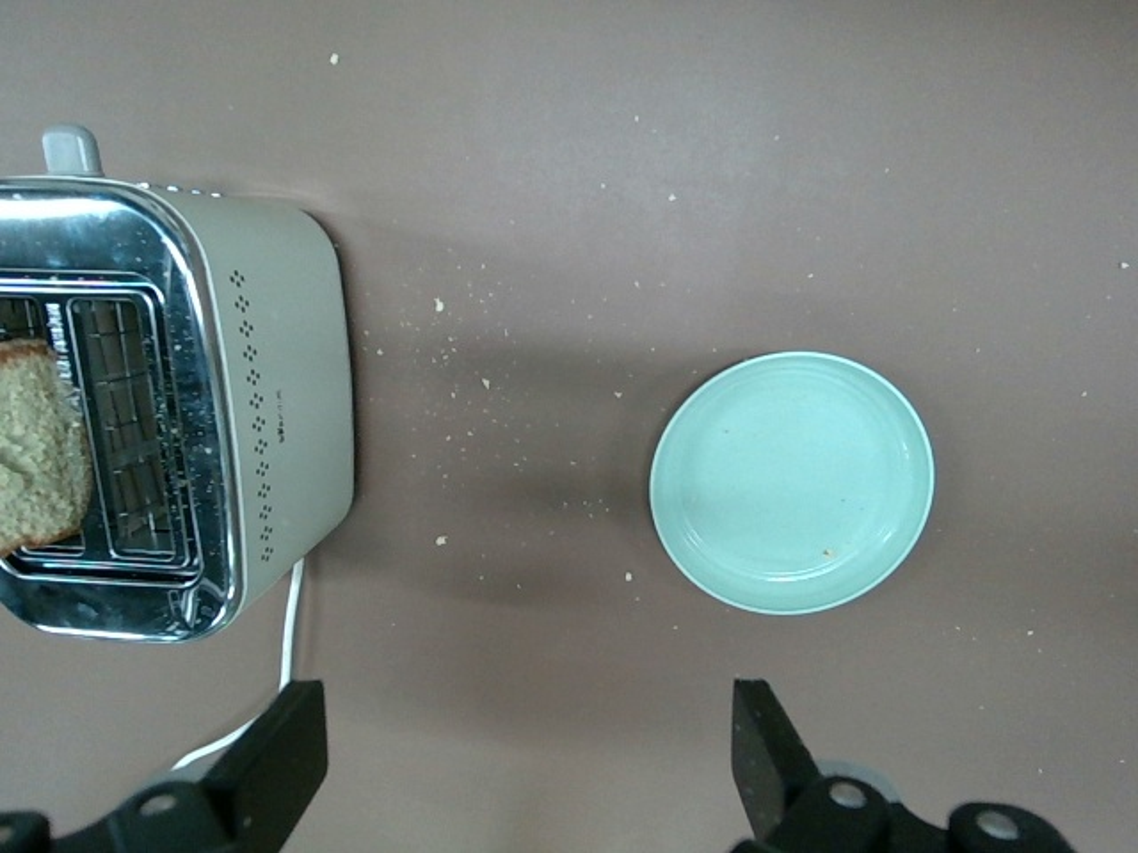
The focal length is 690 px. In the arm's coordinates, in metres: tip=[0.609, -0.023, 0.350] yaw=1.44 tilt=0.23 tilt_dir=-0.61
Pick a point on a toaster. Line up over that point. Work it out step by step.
Toaster: at (265, 375)
Where the gripper would land: (611, 380)
Error right in the image ≈ -0.186 m
Error up in the image ≈ 0.033 m
Image right, in the arm's axes = (cos(yaw), sin(yaw)) = (cos(1.44), sin(1.44)) = (0.130, 0.991)
Image up, in the arm's axes = (-sin(yaw), cos(yaw)) = (-0.991, 0.130)
Move = error right · image right + error up · image up = -0.186 · (0.130, 0.991) + 0.033 · (-0.991, 0.130) = (-0.057, -0.180) m
Goal = tip + move = (0.609, -0.023) + (-0.057, -0.180) = (0.552, -0.203) m
Length of the move = √((-0.057)² + (-0.180)²) = 0.189 m
Lined up already (within 0.02 m)? 0.189 ≥ 0.02, so no
